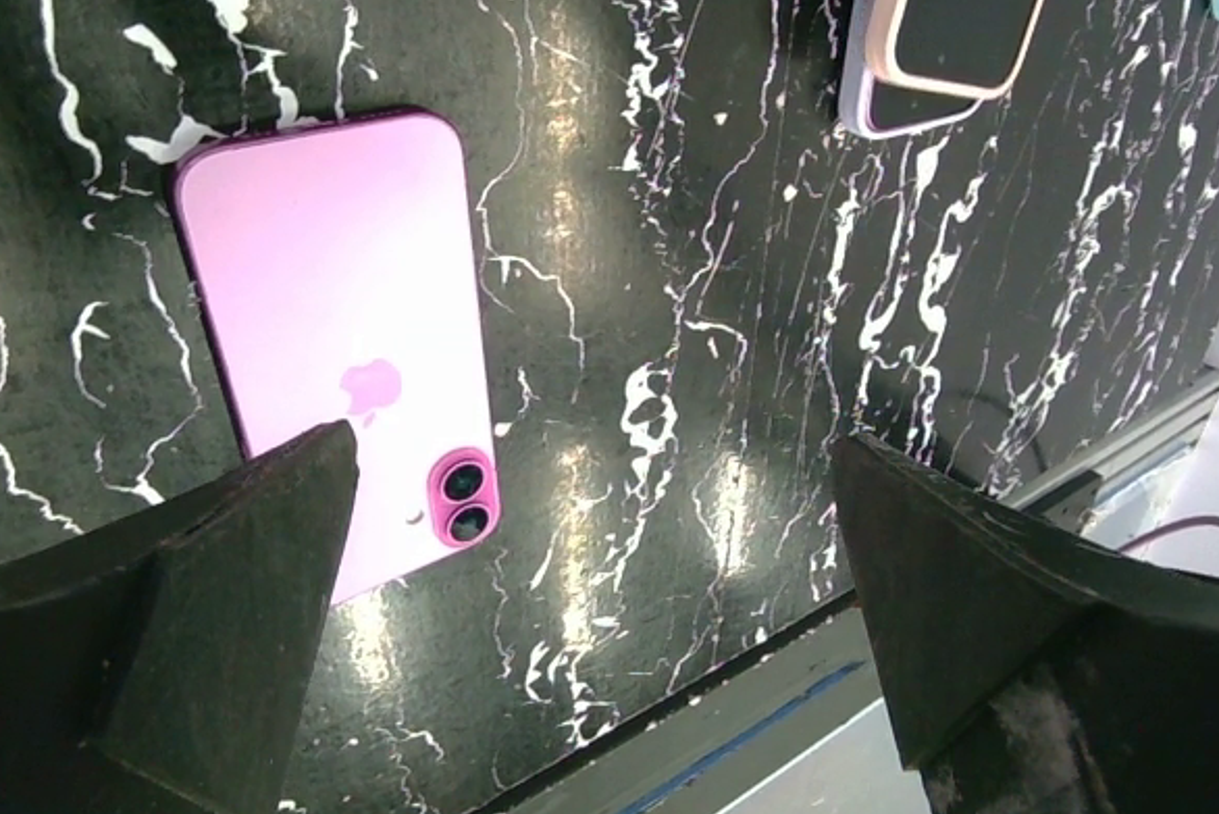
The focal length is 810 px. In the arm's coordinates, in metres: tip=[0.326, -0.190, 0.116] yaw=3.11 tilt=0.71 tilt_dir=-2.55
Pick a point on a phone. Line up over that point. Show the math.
Phone: pixel (325, 238)
Spot straight below the gripper: (398, 274)
Offset right in the picture ≈ -0.017 m
Offset up in the picture ≈ 0.013 m
Picture right, in the arm's axes = (cos(yaw), sin(yaw)) = (cos(3.11), sin(3.11)) = (-1.000, 0.032)
Picture up, in the arm's axes = (-sin(yaw), cos(yaw)) = (-0.032, -1.000)
Move = offset right · picture right + offset up · picture up = -0.017 · (-1.000, 0.032) + 0.013 · (-0.032, -1.000) = (0.017, -0.014) m
Target = tip + move = (0.326, -0.190) + (0.017, -0.014) = (0.343, -0.204) m
Length of the move = √(0.017² + (-0.014)²) = 0.022 m
Lined up already (within 0.02 m)? 0.022 ≥ 0.02, so no
